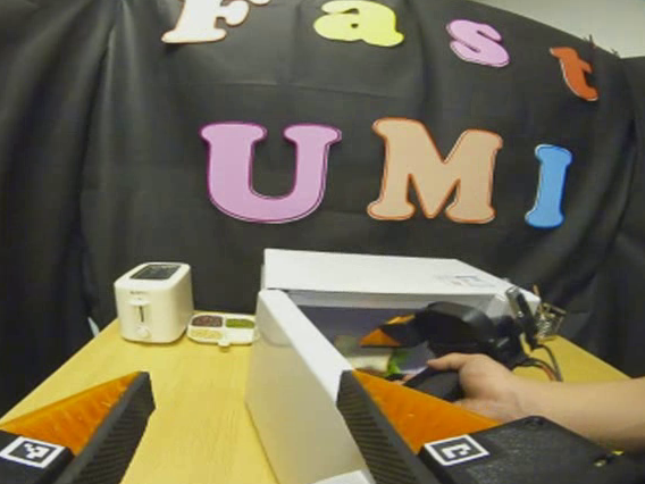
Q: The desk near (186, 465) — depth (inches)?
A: It's 13.9 inches away.
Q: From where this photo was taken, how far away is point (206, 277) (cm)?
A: 79.8 centimeters, roughly.
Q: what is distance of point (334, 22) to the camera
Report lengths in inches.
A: It's roughly 27.8 inches from the lens.
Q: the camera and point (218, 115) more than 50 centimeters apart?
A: Yes
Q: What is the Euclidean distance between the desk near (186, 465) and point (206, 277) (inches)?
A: Roughly 20.2 inches in a straight line.
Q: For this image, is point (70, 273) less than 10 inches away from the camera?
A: No
